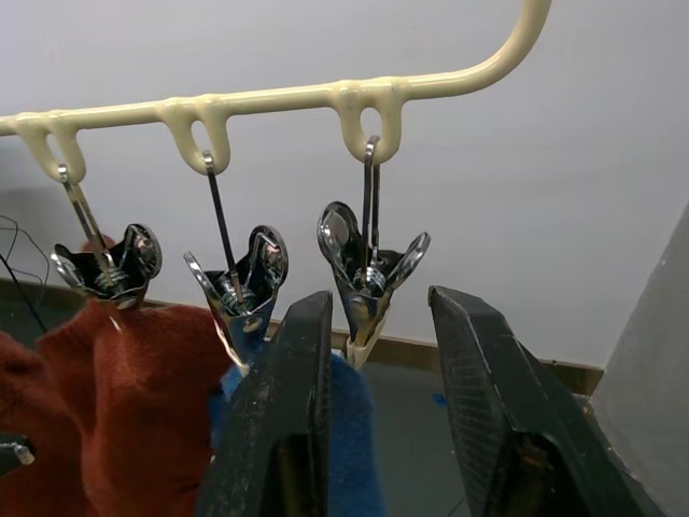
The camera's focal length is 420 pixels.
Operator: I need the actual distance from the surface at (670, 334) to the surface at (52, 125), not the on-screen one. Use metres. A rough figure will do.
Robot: About 0.90 m.
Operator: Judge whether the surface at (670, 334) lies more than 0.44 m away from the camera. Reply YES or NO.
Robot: YES
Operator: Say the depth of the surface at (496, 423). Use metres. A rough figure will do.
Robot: Its depth is about 0.06 m.
